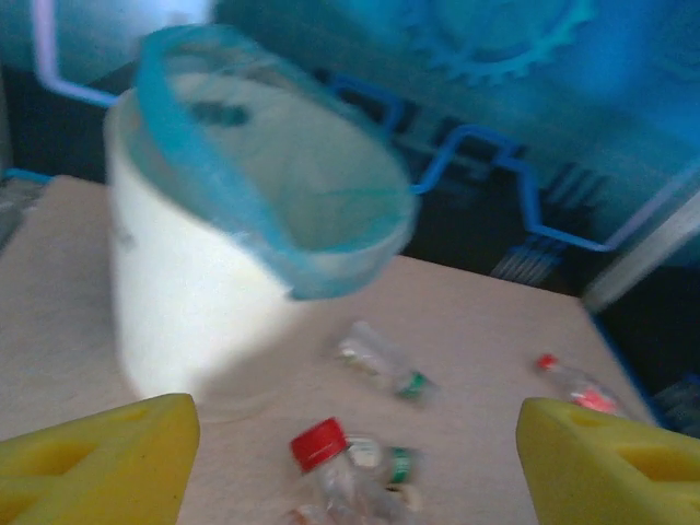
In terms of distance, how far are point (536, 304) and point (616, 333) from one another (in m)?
0.207

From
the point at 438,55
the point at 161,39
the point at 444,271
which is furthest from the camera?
the point at 444,271

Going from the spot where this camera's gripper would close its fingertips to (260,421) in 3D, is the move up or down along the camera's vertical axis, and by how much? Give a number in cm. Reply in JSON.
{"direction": "down", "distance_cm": 15.7}

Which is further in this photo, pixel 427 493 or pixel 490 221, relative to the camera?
pixel 490 221

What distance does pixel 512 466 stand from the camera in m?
0.604

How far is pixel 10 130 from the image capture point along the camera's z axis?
604 mm

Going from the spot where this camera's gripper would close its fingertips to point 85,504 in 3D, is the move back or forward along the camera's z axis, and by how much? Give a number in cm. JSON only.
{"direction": "back", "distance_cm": 3.6}

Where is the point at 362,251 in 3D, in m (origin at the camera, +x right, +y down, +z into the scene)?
(0.009, -0.008, 0.319)

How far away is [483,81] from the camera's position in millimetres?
642

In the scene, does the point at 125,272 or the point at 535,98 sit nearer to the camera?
the point at 125,272

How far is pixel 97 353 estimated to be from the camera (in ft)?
1.598

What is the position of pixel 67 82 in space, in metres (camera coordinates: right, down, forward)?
(-0.383, -0.243, 0.571)

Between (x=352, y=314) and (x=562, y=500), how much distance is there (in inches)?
24.59

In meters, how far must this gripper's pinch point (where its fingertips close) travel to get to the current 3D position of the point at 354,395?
0.516

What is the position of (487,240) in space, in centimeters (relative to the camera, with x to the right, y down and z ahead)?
(28.0, -4.4, 86.9)

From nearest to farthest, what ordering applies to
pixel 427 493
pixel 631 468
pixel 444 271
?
pixel 631 468, pixel 427 493, pixel 444 271

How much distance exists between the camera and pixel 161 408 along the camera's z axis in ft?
0.264

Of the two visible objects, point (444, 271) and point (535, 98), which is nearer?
point (535, 98)

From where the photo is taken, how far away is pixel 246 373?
0.400 meters

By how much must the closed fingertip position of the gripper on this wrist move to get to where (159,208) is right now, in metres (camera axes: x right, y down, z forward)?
(-0.125, -0.069, 0.182)

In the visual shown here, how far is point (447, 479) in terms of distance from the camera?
55.0 cm

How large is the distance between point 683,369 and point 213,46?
98.0cm

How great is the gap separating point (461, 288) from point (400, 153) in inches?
12.51

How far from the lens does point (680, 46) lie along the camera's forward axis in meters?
0.635

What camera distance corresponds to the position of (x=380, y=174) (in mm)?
451

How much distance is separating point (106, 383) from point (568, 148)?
781mm

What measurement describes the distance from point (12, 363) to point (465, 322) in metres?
0.673
